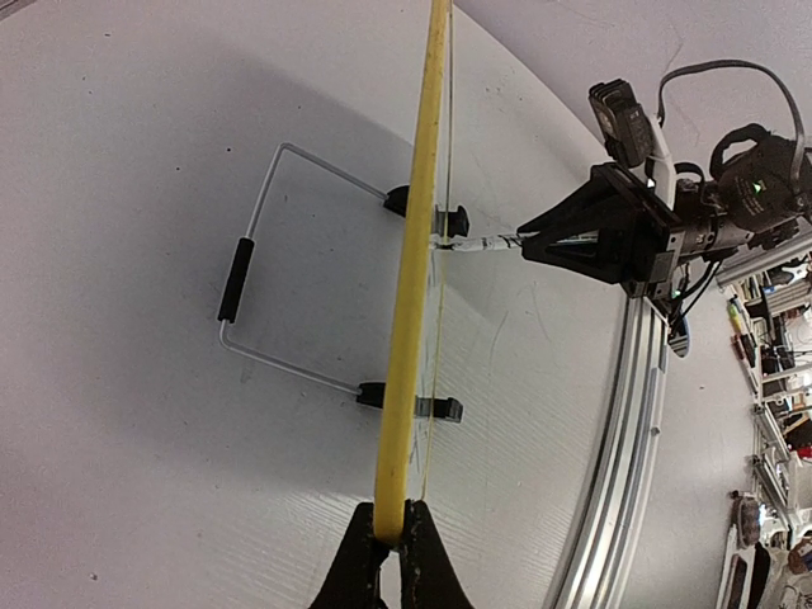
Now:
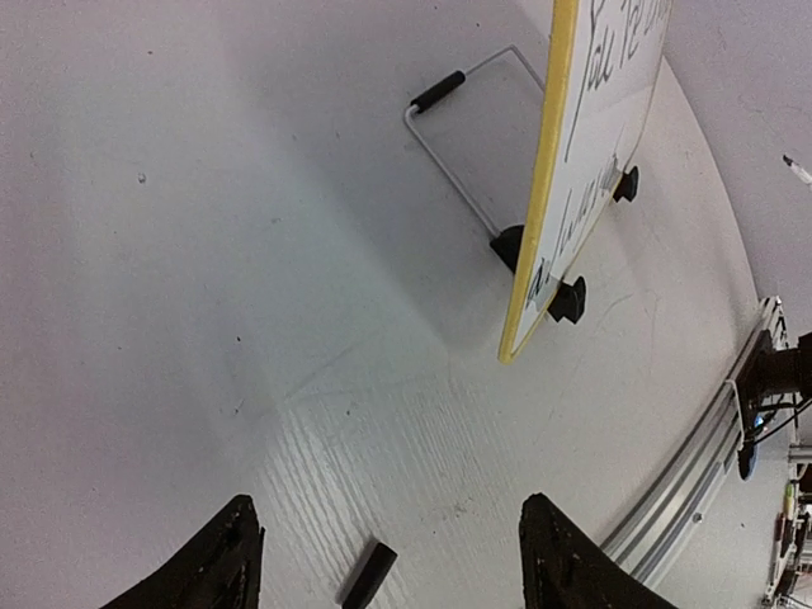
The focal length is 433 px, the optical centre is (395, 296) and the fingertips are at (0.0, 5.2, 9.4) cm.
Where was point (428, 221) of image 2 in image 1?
[302, 432]
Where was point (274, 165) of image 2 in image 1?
[164, 493]
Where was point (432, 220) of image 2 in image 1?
[304, 428]
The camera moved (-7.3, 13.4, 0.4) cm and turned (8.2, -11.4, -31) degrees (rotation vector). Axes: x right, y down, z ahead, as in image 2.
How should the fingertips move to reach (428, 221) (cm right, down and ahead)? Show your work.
In image 1: (302, 432)
Lens distortion: small
Corrected for the turn = (302, 432) rotated by (-8.2, 11.4, 31) degrees = (310, 447)
Disparity in y = 447 - 221 = 226 px
Pixels from centre = 447 - 296 = 151 px
Depth = (focal length · move down - pixels from centre · move ahead) / disparity = (433 · 13.4 - 151 · 0.4) / 226 = (5802.2 - 60.4) / 226 = 5741.8 / 226 = 25.4 cm
Right of the camera = (x - centre x) · depth / focal length = (428 - 395) · 25.4 / 433 = 1.9 cm
Down from the camera = (y - centre y) · depth / focal length = (221 - 296) · 25.4 / 433 = -4.4 cm
Offset = (right, down, depth) - fingertips = (1.9, -4.4, 25.4) - (0.0, 5.2, 9.4) = (1.9, -9.6, 16.0) cm
Is that point where the fingertips would close? no
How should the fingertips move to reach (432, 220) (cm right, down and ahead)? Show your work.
In image 1: (304, 428)
Lens distortion: small
Corrected for the turn = (304, 428) rotated by (-8.2, 11.4, 31) degrees = (314, 445)
Disparity in y = 445 - 220 = 225 px
Pixels from centre = 445 - 296 = 149 px
Depth = (focal length · move down - pixels from centre · move ahead) / disparity = (433 · 13.4 - 149 · 0.4) / 225 = (5802.2 - 59.6) / 225 = 5742.6 / 225 = 25.5 cm
Right of the camera = (x - centre x) · depth / focal length = (432 - 395) · 25.5 / 433 = 2.2 cm
Down from the camera = (y - centre y) · depth / focal length = (220 - 296) · 25.5 / 433 = -4.5 cm
Offset = (right, down, depth) - fingertips = (2.2, -4.5, 25.5) - (0.0, 5.2, 9.4) = (2.2, -9.7, 16.1) cm
Is that point where the fingertips would close? no
